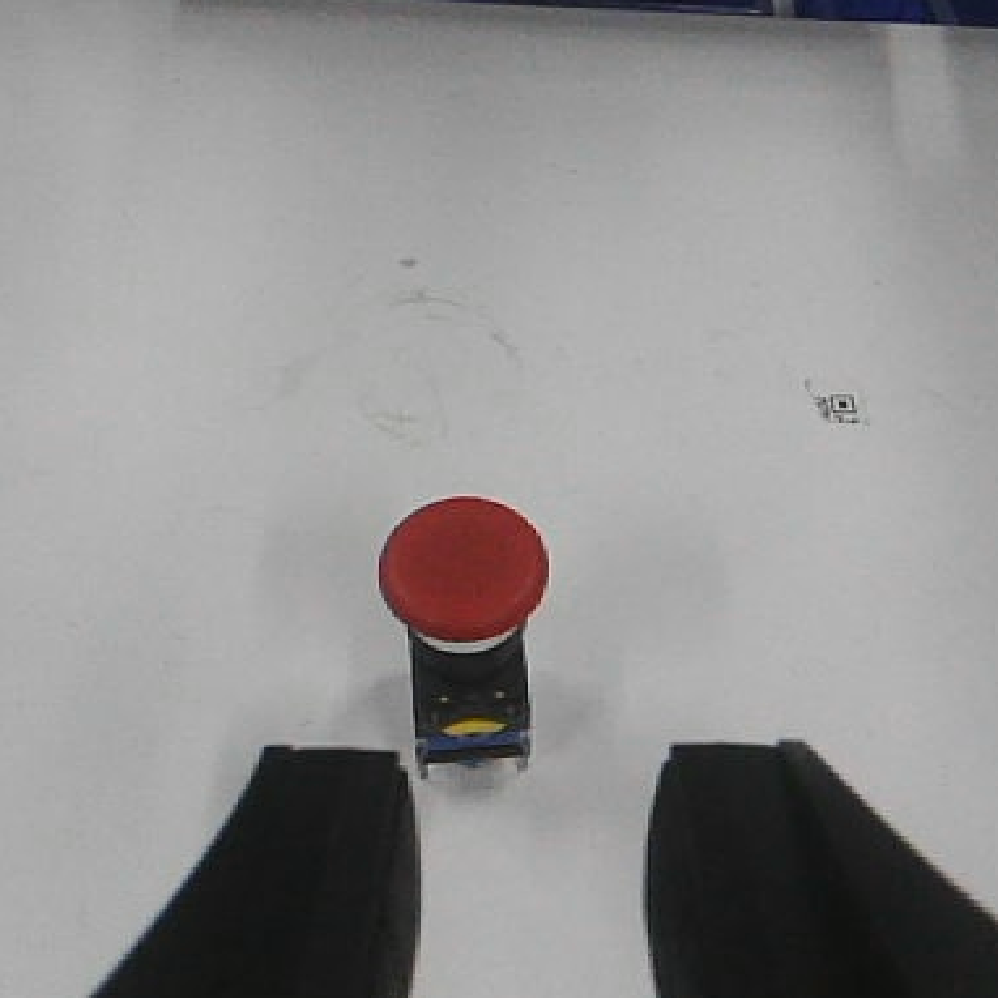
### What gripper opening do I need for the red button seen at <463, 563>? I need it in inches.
1.5 in.

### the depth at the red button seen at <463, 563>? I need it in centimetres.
29.3 cm.

